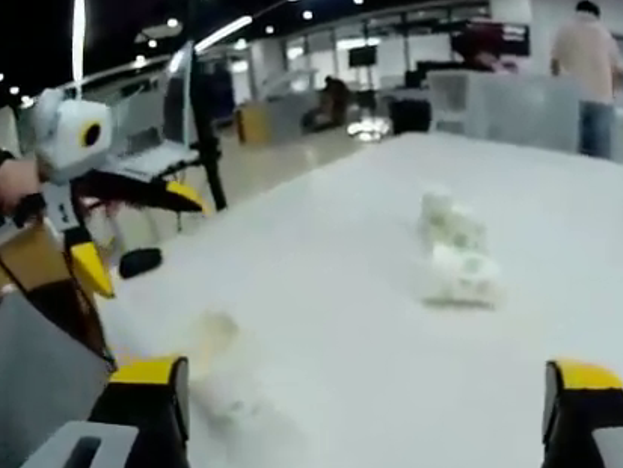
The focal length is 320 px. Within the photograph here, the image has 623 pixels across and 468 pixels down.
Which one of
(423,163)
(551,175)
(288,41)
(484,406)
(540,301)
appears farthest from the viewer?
(288,41)

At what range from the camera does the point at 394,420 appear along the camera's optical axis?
0.764 feet

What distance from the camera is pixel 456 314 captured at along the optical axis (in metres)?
0.33

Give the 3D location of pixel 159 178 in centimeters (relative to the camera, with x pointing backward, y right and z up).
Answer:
(-31.4, -16.6, 5.7)

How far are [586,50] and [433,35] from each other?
3.96 m

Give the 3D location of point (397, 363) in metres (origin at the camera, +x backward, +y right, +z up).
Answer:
(-0.288, 0.081, -0.128)

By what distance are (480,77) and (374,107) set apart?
4.67 m

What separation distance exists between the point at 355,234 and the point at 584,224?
42.4cm

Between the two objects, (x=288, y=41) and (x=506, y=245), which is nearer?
(x=506, y=245)

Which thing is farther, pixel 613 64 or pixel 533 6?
pixel 533 6

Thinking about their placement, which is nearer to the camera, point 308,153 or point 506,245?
point 506,245

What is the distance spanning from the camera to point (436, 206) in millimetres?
429

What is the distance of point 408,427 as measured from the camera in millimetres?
223

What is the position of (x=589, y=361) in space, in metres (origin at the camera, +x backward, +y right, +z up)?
(-0.209, 0.267, -0.133)

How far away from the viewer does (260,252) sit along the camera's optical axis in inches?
21.16

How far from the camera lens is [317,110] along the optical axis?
5.31m

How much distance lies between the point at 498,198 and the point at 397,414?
510 mm

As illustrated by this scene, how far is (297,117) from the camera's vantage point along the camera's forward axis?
522.9 cm

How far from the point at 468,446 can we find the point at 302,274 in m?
0.32

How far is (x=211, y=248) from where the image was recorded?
58.0 cm

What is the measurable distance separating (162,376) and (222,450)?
0.667 ft

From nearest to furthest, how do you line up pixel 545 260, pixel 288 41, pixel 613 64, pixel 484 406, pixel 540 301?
pixel 484 406 → pixel 540 301 → pixel 545 260 → pixel 613 64 → pixel 288 41

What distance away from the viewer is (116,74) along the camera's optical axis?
4.93 metres
